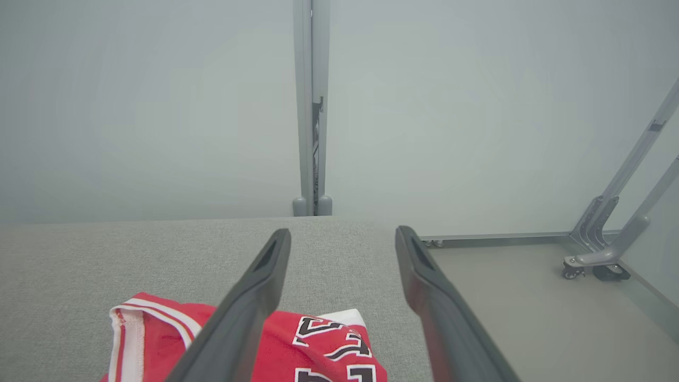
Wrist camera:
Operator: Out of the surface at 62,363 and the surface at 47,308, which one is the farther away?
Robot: the surface at 47,308
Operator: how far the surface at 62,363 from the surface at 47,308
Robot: around 0.110 metres
